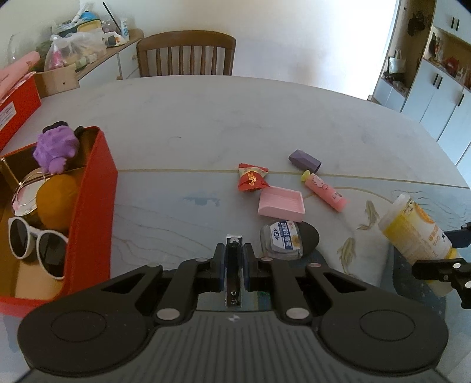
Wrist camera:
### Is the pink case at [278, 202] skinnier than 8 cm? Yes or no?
yes

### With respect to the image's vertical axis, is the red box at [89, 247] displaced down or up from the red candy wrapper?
down

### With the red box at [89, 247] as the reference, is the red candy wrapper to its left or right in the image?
right

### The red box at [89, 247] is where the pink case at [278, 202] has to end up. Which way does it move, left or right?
left

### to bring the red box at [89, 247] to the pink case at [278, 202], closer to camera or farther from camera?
farther

